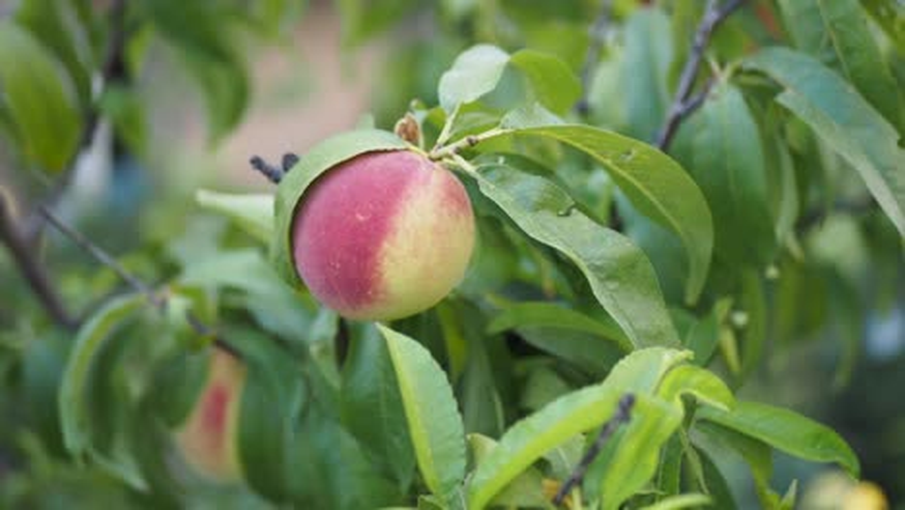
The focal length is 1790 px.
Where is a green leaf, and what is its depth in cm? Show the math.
Pixel: (642, 186)
Opposite edges: (534, 109), (712, 244)
Size in pixels = sqrt((712 - 534)^2 + (244 - 109)^2) = 223 px
Physical size: about 7.6 cm
Depth = focal length * physical size / size in pixels = 1790 * 7.6 / 223 = 61.0 cm
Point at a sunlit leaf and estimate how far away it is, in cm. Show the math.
Pixel: (586, 252)
Opposite edges: (486, 167), (677, 339)
Size in pixels = sqrt((677 - 486)^2 + (339 - 167)^2) = 257 px
Physical size: about 8.3 cm
Depth = focal length * physical size / size in pixels = 1790 * 8.3 / 257 = 57.8 cm
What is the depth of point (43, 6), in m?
0.898
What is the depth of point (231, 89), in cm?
98.1
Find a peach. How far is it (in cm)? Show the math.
Pixel: (383, 234)
Opposite edges: (296, 265), (470, 203)
Size in pixels = sqrt((470 - 296)^2 + (265 - 203)^2) = 185 px
Physical size: about 5.9 cm
Depth = focal length * physical size / size in pixels = 1790 * 5.9 / 185 = 57.1 cm
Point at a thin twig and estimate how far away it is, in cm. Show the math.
Pixel: (134, 281)
Opposite edges: (39, 209), (240, 358)
Size in pixels = sqrt((240 - 39)^2 + (358 - 209)^2) = 250 px
Physical size: about 10.7 cm
Depth = focal length * physical size / size in pixels = 1790 * 10.7 / 250 = 76.6 cm
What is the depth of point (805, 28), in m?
0.656
